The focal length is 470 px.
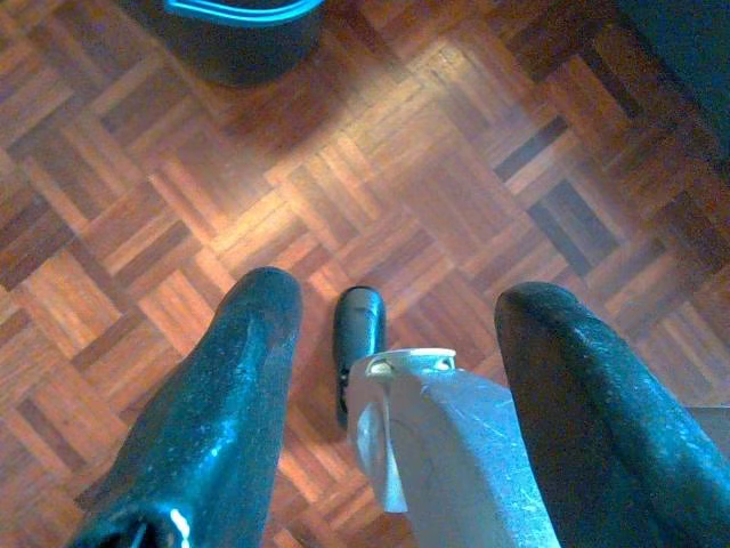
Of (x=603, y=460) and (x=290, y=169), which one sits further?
(x=290, y=169)

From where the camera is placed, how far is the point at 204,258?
664 millimetres

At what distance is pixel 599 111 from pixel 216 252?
0.586 metres

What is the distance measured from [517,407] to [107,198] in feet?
2.334

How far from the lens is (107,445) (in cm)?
66.3

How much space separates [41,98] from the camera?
66.2cm

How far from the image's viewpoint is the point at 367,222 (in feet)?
2.179

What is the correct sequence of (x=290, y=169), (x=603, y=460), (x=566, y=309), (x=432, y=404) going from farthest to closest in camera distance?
(x=290, y=169)
(x=432, y=404)
(x=566, y=309)
(x=603, y=460)

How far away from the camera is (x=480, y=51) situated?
65.8 centimetres

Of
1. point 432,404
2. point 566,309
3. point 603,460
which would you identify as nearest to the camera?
point 603,460

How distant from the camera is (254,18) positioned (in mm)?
393

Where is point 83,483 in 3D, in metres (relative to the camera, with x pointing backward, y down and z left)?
(-0.664, 0.301, 0.405)

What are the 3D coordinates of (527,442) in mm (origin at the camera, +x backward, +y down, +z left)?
(-89, 33, -31)

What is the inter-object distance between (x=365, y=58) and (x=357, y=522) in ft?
2.178

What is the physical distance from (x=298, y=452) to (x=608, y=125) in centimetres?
64.9

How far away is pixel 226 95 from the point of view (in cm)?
65.7

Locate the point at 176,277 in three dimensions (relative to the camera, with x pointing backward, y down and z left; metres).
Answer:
(-0.664, 0.005, 0.272)

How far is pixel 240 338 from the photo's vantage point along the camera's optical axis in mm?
70

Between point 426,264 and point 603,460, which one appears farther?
point 426,264

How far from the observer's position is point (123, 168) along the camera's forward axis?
66.3 centimetres

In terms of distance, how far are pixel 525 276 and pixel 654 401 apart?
637 mm

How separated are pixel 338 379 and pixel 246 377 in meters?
0.610

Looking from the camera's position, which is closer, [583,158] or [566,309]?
[566,309]
